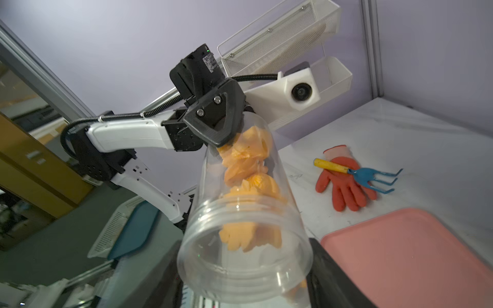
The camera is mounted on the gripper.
**For someone behind the camera facing the same way, is the pink tray near (403,258) on their left-hand side?**
No.

**Seen from the wrist camera, if a straight sideways move brings the gripper against the orange glove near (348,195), which side of the orange glove, left or right, gets touched?**
Left.

